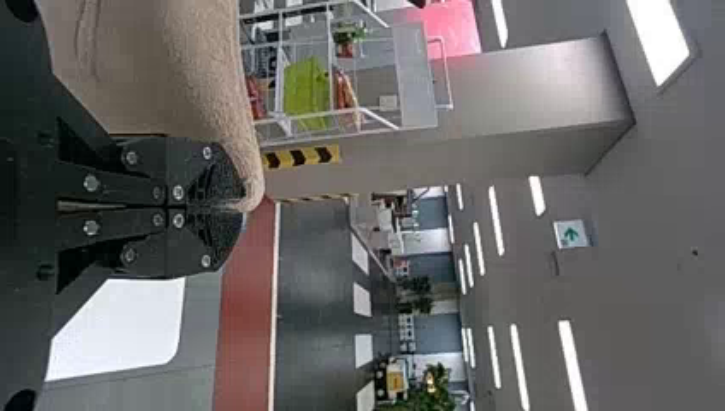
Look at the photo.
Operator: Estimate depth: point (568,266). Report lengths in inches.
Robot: The camera is 142.8in from point (568,266).
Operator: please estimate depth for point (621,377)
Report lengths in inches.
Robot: That's 110.1in.
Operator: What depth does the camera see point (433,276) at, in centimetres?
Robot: Estimated at 1162.8cm.
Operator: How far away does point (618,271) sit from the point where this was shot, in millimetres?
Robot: Approximately 2697mm.
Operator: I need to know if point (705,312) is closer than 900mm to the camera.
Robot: no
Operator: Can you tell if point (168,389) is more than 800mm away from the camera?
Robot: yes
